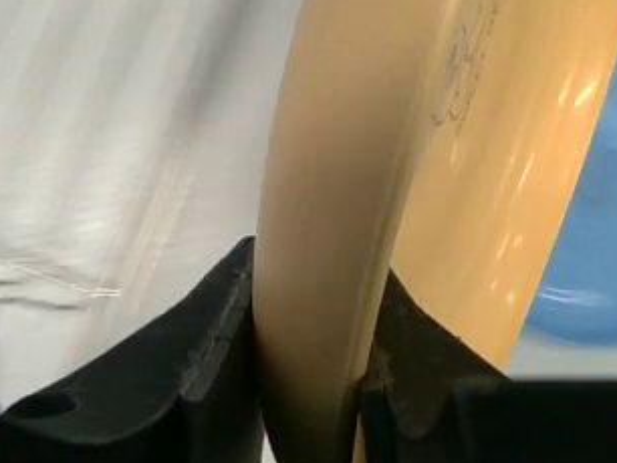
- in the picture how much farther away the point at <113, 321> is than the point at <150, 335>
Give it in cm. No need to be exact. Just the number.
= 31
- Estimate the distance between the camera and the point at <295, 190>. Give it in cm. No need to be exact. Just the number.
= 9
- Find the distance between the point at <535, 149> and the camera. Give it in cm. No need to be exact. Just the number.
= 22
- How much is the distance from the point at <295, 190> to the point at <535, 149> (cm)? No need to be exact. Just the number.
= 15
